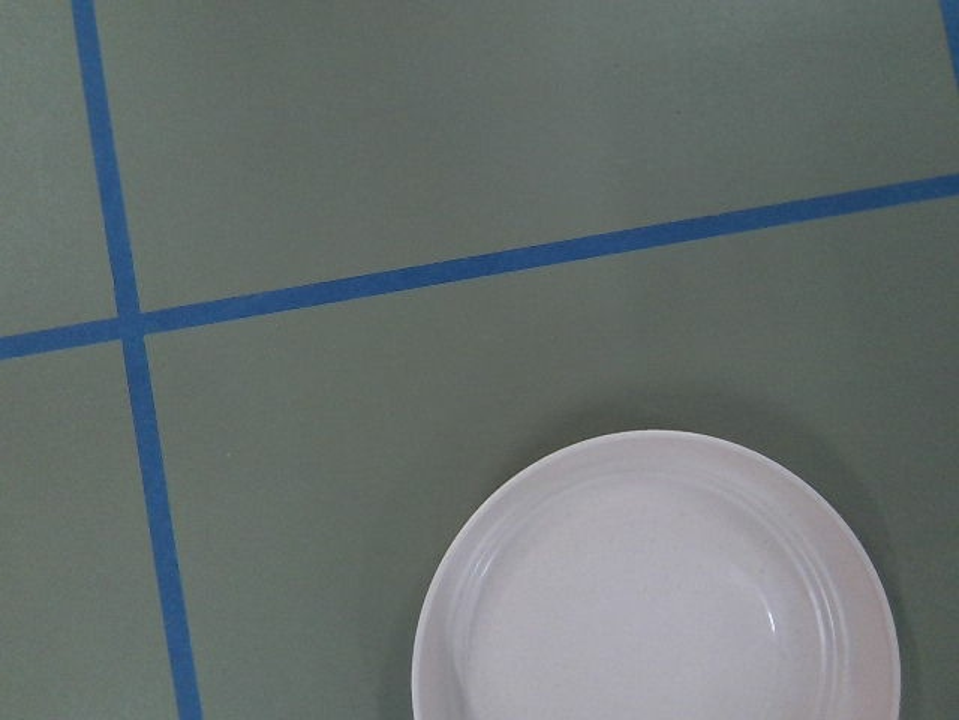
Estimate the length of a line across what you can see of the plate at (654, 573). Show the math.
Actual size ~ 18.6 cm
Edges: (435, 575), (877, 575)
Size in the image = 877 - 435 = 442 px
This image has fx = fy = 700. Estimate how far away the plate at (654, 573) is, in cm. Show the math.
Depth = focal length * actual size / size in the image = 700 * 18.6 / 442 = 29.5 cm
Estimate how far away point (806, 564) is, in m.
0.304
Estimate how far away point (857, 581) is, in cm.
29.5
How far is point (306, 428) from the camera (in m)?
0.314
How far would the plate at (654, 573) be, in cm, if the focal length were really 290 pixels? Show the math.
Depth = focal length * actual size / size in the image = 290 * 18.6 / 442 = 12.2 cm
